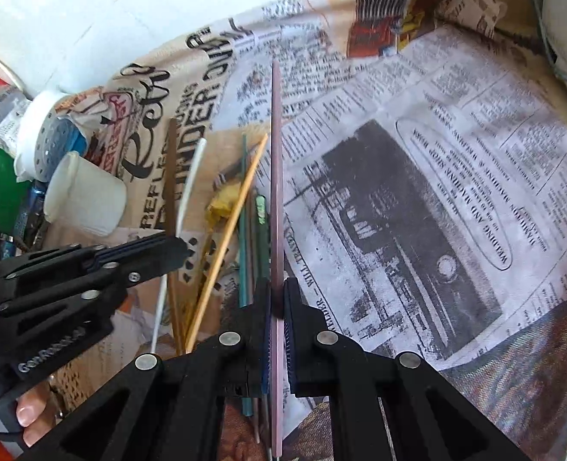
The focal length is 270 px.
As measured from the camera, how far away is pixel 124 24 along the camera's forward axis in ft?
0.817

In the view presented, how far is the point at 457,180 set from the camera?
150mm

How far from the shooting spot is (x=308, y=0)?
0.203m

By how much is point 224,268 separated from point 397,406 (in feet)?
0.557

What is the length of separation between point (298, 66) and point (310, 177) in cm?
13.9

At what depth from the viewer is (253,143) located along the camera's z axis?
232mm

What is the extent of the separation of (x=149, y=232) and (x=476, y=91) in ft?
1.130

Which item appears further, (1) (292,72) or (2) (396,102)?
(1) (292,72)

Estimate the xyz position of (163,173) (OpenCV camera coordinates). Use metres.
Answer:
(-0.137, -0.065, 0.276)

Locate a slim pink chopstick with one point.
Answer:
[276, 178]

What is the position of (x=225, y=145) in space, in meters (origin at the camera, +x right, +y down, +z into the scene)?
(-0.057, -0.083, 0.247)

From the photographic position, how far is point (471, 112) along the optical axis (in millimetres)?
155

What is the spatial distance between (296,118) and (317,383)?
21.0 cm

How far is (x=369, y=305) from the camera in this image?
15.6 cm

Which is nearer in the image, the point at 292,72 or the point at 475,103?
the point at 475,103

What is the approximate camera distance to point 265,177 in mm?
215

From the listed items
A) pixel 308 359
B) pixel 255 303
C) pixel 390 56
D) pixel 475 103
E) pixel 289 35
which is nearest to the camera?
pixel 308 359

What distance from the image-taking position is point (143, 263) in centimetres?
12.0
